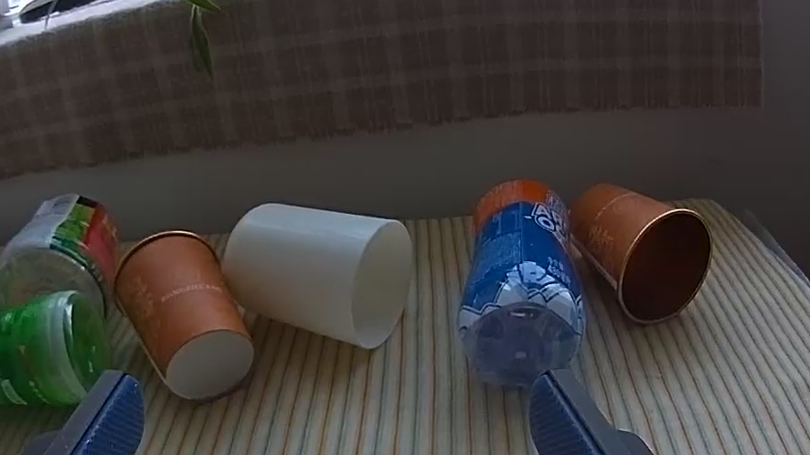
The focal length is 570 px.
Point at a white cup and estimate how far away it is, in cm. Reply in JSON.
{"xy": [318, 271], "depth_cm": 29.5}
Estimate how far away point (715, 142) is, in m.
0.427
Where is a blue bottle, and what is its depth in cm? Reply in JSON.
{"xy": [522, 292], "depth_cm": 24.8}
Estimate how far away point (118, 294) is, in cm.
31.4
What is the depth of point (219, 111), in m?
0.451
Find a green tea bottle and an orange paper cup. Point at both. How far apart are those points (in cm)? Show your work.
Green tea bottle: pixel (15, 352), depth ≈ 26.5 cm
Orange paper cup: pixel (184, 315), depth ≈ 27.7 cm
Offset across the image ≈ 10.0 cm
Depth offset = 27.7 - 26.5 = 1.2 cm
Total distance = sqrt(offset across the image^2 + depth offset^2) = sqrt(10.0^2 + 1.2^2) = 10.1 cm
